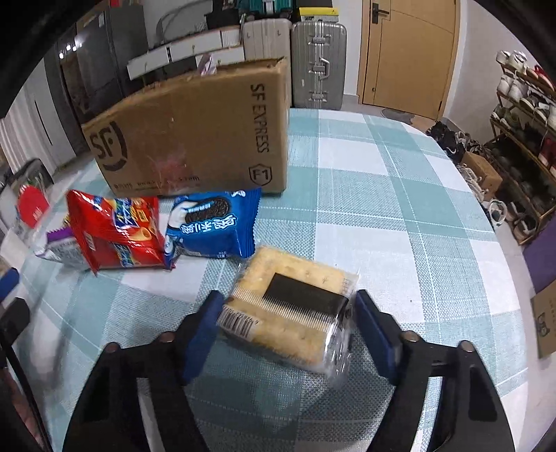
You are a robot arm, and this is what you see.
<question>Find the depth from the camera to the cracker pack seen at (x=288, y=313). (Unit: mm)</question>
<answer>110 mm.</answer>
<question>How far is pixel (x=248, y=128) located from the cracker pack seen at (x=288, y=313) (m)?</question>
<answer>0.128 m.</answer>
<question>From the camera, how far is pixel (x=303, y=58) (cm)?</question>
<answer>106.9 cm.</answer>
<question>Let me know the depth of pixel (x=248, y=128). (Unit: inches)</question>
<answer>5.5 in.</answer>
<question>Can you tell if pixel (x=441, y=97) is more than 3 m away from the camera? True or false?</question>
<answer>False.</answer>
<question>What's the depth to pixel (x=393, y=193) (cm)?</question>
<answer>20.0 cm.</answer>
